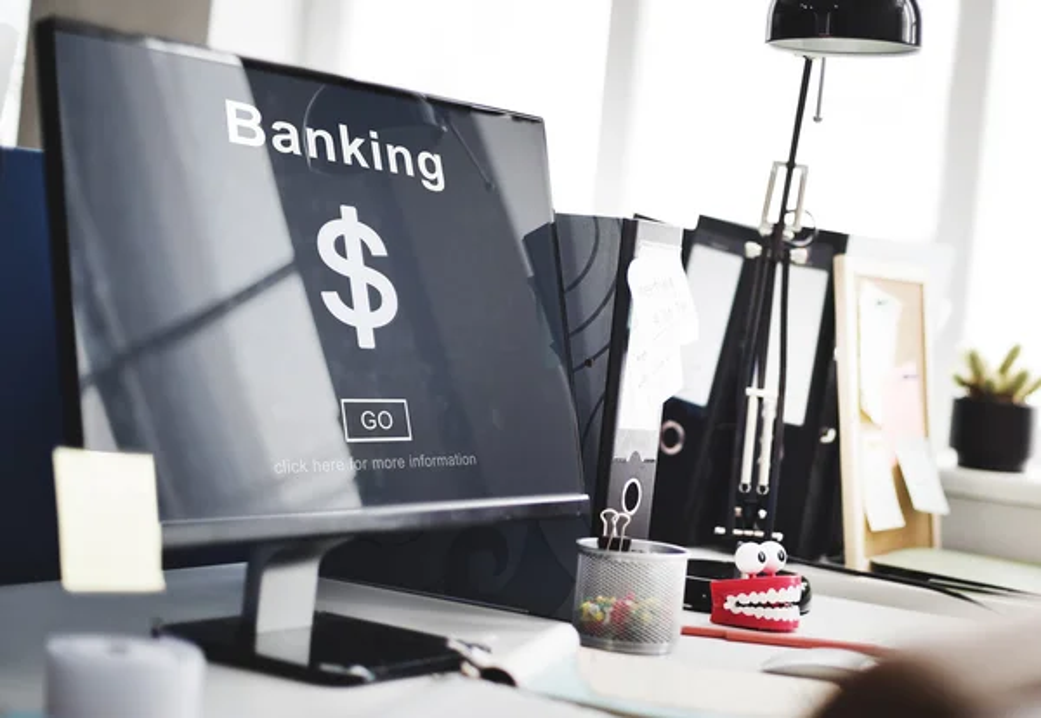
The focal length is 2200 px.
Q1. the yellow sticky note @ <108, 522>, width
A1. approximately 0.08 meters

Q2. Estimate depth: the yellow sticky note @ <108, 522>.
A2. approximately 1.24 meters

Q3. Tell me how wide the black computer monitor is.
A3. approximately 0.49 meters

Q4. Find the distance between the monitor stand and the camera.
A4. approximately 1.44 meters

